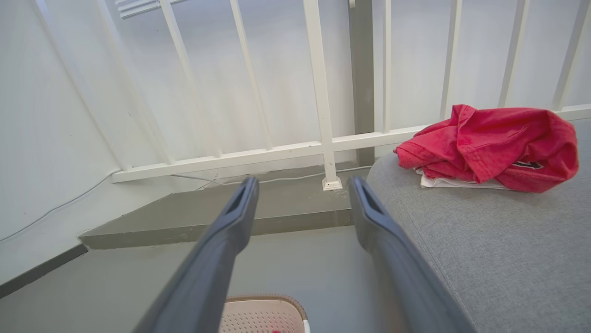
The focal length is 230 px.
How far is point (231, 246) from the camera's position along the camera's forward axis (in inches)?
3.20

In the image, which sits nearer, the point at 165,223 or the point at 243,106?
the point at 165,223

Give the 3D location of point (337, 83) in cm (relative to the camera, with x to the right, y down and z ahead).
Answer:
(17.1, -34.1, 94.7)

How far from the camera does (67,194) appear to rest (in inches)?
31.10

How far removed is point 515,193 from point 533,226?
0.060 meters

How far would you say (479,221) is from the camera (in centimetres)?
27.5

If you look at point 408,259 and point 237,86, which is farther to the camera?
point 237,86

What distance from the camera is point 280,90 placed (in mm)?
951

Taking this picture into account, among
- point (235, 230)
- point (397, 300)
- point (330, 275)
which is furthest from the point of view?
point (330, 275)

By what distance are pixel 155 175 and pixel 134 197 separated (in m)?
0.199

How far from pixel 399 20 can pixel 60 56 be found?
114.1cm

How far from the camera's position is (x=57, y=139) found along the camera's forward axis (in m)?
0.735

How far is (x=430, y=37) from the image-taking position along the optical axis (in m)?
0.812

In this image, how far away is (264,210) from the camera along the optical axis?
807mm

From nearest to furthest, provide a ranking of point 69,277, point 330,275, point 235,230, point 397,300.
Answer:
point 397,300, point 235,230, point 330,275, point 69,277

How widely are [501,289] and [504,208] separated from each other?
113 millimetres

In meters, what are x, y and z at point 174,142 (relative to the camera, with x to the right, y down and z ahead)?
(-0.583, -0.106, 1.069)

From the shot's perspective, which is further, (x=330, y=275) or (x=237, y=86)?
(x=237, y=86)

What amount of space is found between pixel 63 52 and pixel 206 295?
3.352ft

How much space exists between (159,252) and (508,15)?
59.02 inches

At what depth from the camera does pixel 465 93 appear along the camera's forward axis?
0.901 metres

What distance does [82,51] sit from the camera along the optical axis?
0.719 meters

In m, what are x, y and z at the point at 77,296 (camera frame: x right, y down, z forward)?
(-0.710, 0.427, 0.689)
